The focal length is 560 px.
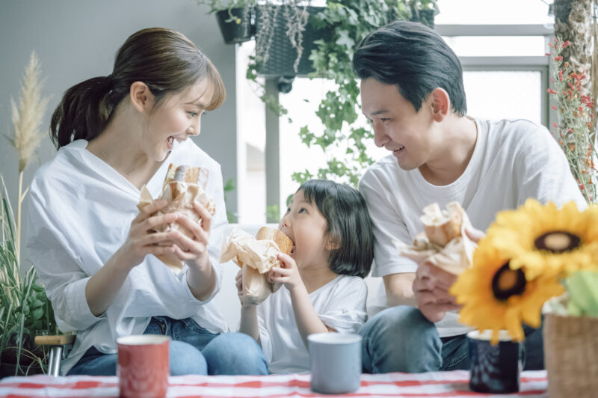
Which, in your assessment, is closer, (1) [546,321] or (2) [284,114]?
(1) [546,321]

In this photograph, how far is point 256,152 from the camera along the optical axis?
3318mm

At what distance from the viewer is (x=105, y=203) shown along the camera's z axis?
5.16 ft

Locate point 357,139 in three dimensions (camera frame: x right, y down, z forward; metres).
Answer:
(0.29, -0.30, 2.80)

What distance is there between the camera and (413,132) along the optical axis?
5.15 feet

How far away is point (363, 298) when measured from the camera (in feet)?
5.71

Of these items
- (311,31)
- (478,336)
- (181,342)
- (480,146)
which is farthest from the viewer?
(311,31)

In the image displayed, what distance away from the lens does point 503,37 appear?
3.06 m

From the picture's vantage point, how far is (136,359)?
908mm

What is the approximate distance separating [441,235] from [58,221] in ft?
3.42

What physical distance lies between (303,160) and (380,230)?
4.66ft

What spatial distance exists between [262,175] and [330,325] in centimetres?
175

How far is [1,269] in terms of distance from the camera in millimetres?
2451

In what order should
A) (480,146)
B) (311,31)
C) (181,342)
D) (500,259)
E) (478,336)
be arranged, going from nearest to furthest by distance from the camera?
(500,259), (478,336), (181,342), (480,146), (311,31)

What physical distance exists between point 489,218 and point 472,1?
6.17ft

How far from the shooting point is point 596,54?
2398mm

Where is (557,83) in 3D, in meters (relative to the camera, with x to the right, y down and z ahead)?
(1.04, -0.46, 2.24)

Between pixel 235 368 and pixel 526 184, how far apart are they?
2.98ft

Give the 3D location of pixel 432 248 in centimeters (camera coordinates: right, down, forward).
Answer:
(23, 9, 97)

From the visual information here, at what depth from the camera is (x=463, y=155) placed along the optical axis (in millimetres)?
1672

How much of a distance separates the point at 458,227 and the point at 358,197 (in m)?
0.88

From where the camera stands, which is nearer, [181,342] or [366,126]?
[181,342]

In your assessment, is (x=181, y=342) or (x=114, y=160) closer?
(x=181, y=342)
